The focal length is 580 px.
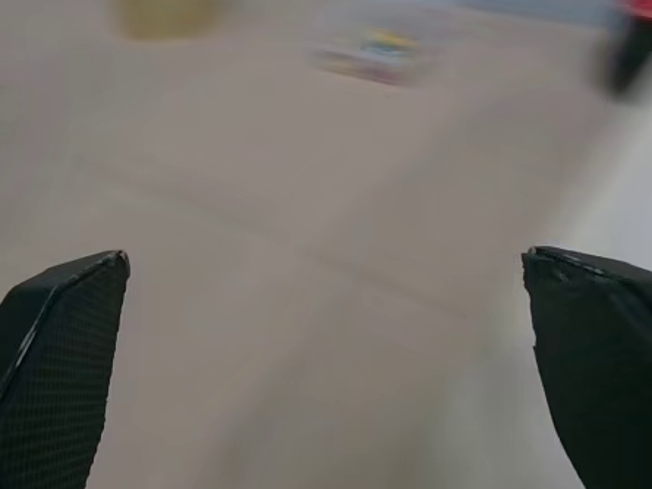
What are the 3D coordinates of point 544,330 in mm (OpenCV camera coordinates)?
(34, 14, 95)

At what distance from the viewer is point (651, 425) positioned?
0.230 ft

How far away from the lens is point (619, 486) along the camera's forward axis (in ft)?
0.248

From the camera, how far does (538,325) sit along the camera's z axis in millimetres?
97

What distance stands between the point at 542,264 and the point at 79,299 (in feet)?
0.235

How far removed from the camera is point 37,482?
6.3 centimetres

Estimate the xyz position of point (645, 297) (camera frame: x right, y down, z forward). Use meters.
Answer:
(0.040, 0.007, 0.076)

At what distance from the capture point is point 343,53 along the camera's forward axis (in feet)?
1.548

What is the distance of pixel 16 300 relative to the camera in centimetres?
7.1

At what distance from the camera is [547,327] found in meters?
0.095

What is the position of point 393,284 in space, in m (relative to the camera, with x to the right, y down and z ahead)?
(0.034, 0.020, 0.299)

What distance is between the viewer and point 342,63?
47.2 cm

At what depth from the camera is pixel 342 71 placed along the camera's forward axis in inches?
18.53
